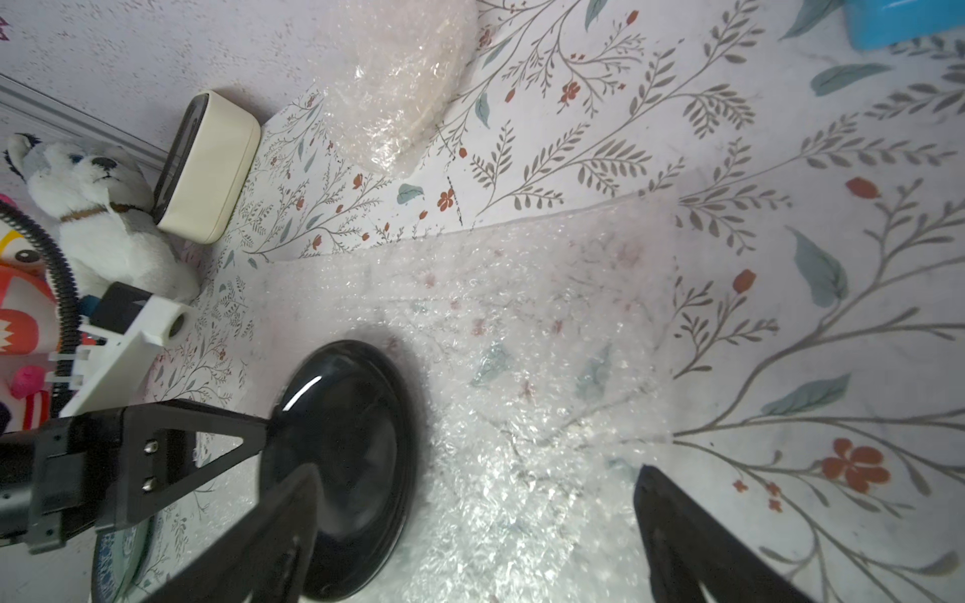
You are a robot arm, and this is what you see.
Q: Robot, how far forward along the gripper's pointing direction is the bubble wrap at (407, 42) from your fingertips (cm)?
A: About 24.5 cm.
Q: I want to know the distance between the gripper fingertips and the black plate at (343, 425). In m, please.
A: About 0.192 m.
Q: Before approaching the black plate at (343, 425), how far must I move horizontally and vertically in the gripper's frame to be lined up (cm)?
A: Left by 10.3 cm, down by 10.7 cm.
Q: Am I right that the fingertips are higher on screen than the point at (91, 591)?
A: Yes.
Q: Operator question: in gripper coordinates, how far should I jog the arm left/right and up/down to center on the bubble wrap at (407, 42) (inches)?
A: Left by 2.2 in, up by 5.3 in.
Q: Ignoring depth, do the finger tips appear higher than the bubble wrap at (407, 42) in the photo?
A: No.
